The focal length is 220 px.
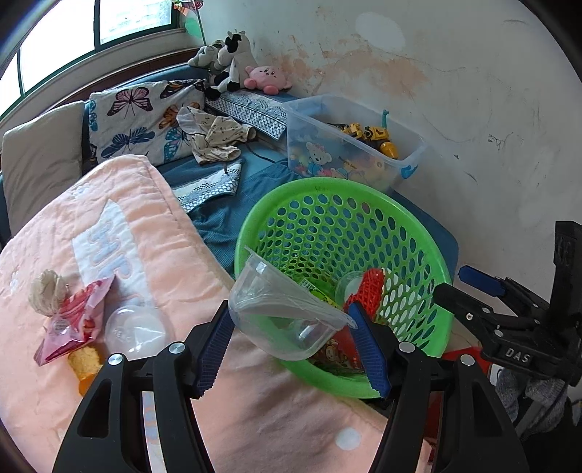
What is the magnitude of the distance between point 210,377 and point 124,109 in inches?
42.32

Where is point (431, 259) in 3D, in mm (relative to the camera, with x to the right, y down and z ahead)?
(196, 17, 266)

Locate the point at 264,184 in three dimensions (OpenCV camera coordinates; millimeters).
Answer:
(-84, -210, 728)

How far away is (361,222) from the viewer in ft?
1.101

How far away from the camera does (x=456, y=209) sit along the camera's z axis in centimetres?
66.1

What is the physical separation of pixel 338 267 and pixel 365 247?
7.6 cm

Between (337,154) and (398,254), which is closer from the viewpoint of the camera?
(398,254)

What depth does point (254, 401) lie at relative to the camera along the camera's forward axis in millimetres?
144

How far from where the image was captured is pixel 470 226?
647 millimetres

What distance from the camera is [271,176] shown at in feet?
2.488

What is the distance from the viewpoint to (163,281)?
0.637ft

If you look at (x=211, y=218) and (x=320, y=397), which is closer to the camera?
(x=320, y=397)

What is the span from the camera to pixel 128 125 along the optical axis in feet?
2.165

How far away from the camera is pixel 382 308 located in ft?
1.142

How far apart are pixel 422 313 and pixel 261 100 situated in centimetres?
94.6

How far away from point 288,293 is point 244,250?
0.381ft

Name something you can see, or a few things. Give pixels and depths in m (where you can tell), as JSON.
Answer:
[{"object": "green mesh basket", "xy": [327, 185]}, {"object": "clear plastic cup", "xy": [287, 320]}, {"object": "pink blanket", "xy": [152, 203], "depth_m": 0.251}, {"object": "clear dome lid", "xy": [134, 327]}, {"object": "red wrapper", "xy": [76, 320]}, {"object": "crumpled paper ball", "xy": [47, 295]}]

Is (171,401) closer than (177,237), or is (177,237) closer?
(171,401)
